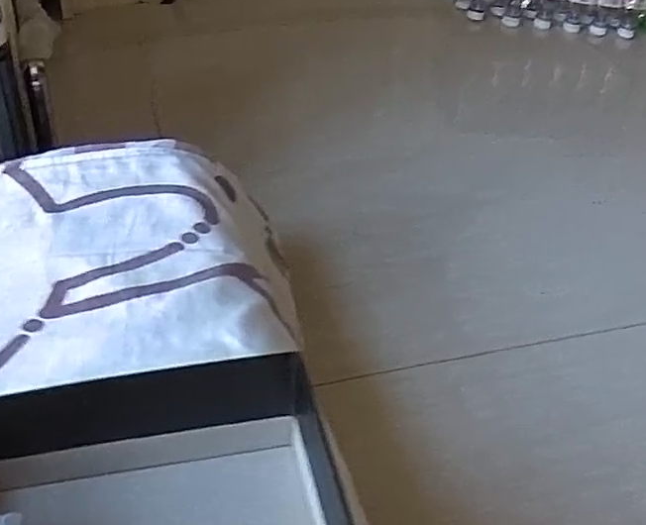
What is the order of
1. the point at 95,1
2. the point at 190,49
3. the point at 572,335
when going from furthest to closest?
the point at 95,1, the point at 190,49, the point at 572,335

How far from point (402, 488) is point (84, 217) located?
31.4cm

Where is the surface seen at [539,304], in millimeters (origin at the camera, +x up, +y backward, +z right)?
(-37, -719, 216)

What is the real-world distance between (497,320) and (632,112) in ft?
1.91

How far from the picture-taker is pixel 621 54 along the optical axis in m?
1.27

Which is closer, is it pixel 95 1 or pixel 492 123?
pixel 492 123

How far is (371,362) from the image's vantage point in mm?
649

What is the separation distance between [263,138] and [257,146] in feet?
0.06

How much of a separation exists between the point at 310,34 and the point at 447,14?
286mm

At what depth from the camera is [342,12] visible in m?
1.29

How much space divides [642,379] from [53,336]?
1.706 ft

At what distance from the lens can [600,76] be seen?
117.7 centimetres

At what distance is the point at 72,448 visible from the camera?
32.8 cm

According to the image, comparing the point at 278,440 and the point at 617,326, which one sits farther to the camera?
the point at 617,326

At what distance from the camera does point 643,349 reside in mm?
680

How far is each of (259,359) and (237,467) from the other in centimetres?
6.3

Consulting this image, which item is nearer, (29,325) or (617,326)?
(29,325)

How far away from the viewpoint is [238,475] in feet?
1.14

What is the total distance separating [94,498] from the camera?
0.33m

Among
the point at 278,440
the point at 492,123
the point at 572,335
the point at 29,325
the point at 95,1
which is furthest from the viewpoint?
the point at 95,1

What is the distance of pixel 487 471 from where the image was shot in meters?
0.56

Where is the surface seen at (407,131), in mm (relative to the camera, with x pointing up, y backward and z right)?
(176, -969, 110)

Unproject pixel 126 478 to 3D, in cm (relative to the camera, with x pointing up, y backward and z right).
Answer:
(-10.3, -34.3, -9.8)
